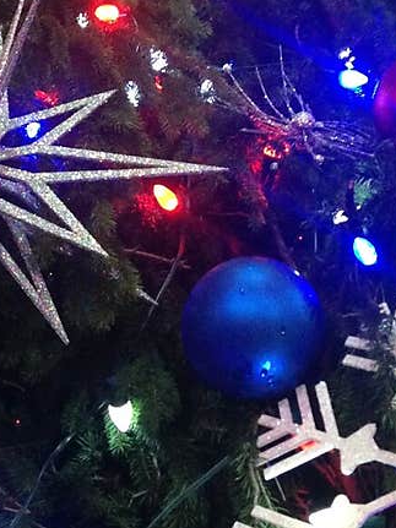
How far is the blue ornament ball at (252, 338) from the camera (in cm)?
77.4
